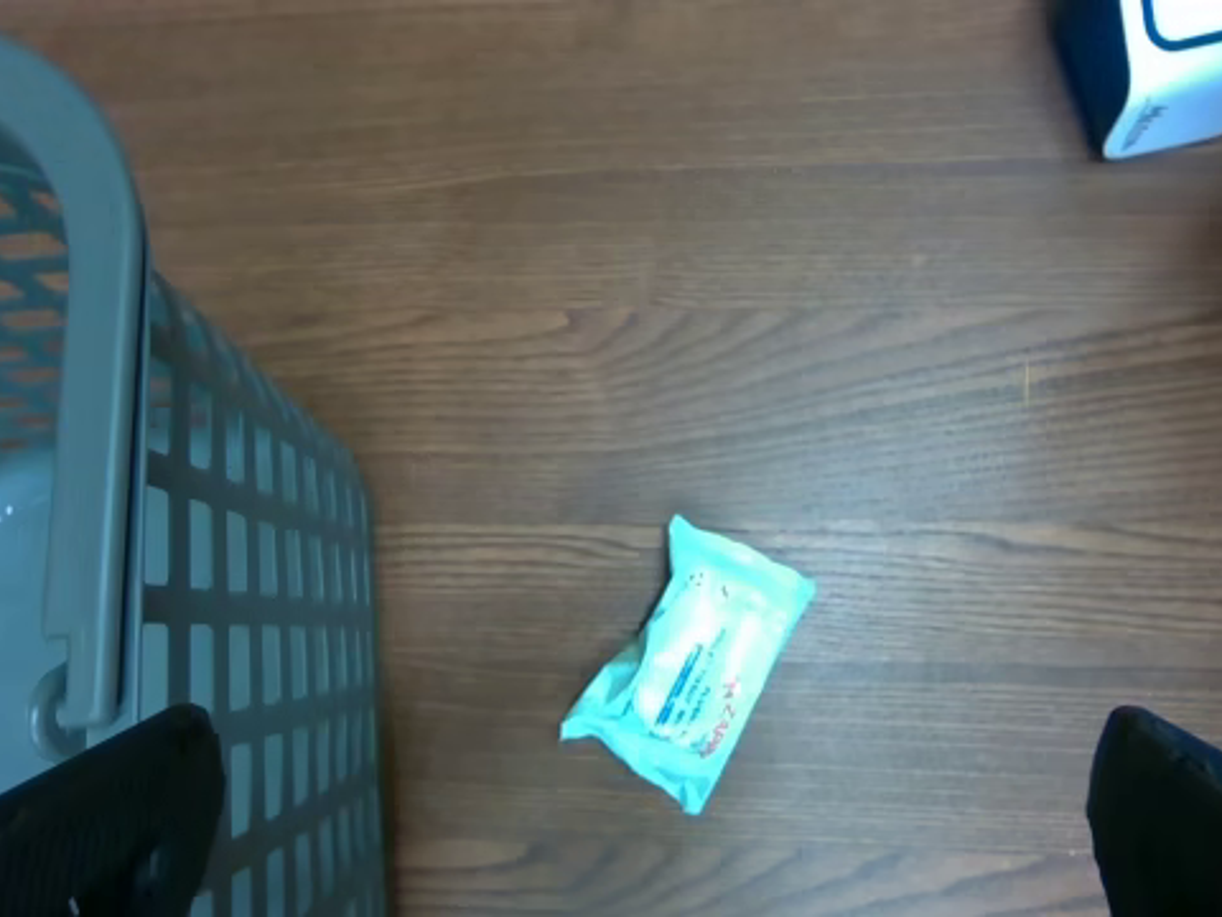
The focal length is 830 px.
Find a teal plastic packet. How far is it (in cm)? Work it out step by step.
Position in the image: (665, 704)
Opposite edges: (632, 767), (750, 548)
Apparent span = sqrt((750 - 632)**2 + (767 - 548)**2) = 249 px
Physical span ~ 12.3 cm
Distance = focal length * physical span / apparent span = 830 * 12.3 / 249 = 41.0 cm
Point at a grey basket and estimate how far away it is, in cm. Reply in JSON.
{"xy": [98, 569], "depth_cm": 16.8}
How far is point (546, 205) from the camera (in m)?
0.489
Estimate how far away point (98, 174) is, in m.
0.191
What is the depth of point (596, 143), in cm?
49.5
